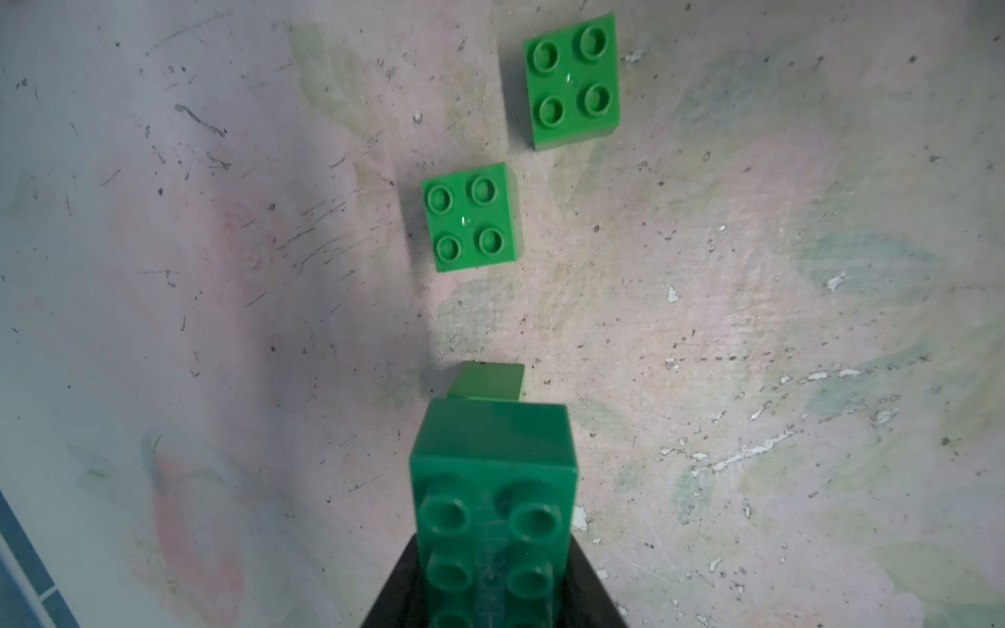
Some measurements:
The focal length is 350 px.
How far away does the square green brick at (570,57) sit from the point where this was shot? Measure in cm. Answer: 12.0
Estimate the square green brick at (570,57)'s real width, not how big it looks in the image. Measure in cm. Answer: 3.1
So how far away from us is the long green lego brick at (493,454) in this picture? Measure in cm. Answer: 6.7
